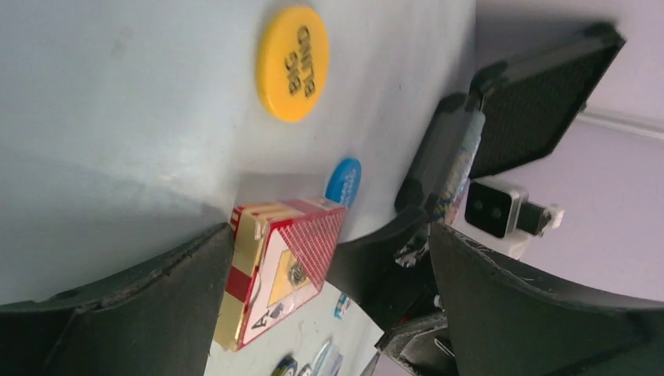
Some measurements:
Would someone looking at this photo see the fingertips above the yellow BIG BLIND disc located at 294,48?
Nope.
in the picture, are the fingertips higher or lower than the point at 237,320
Higher.
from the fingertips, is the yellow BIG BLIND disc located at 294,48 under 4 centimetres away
Nope.
